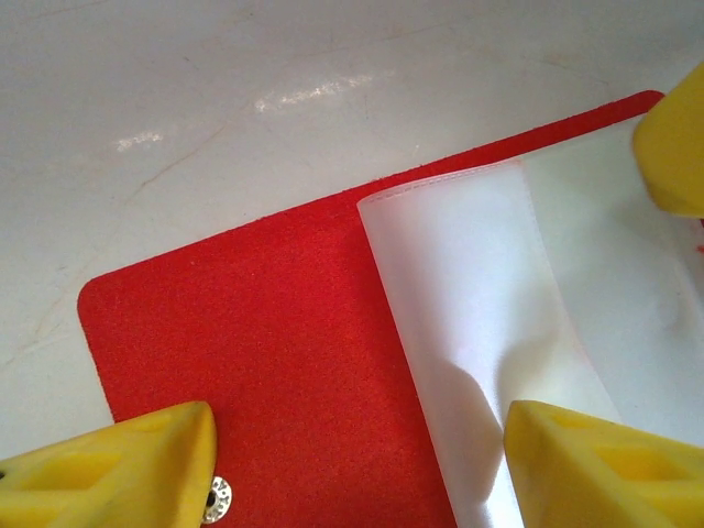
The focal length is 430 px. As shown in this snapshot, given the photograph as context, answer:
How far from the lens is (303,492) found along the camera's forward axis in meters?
0.096

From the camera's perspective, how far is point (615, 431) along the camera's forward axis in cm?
7.4

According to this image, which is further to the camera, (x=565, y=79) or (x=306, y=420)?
(x=565, y=79)

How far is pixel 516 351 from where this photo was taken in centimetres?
10.1

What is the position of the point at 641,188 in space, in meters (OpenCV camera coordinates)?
(0.079, -0.020, 0.117)

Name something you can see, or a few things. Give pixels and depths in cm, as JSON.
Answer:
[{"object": "snap stud", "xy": [218, 501], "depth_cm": 9.3}]

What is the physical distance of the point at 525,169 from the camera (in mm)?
112

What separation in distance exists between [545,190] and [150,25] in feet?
0.356

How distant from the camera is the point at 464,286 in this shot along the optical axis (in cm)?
10.2

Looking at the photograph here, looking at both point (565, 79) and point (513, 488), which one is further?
point (565, 79)

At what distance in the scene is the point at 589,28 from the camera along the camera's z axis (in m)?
0.124

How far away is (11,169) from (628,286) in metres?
0.153

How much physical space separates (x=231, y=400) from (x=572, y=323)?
83mm

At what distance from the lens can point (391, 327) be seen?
10.3cm

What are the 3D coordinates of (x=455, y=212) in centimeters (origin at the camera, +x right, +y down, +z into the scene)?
(2.5, -1.2, 10.5)

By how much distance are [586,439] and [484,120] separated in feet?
0.265

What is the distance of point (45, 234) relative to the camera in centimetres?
9.7
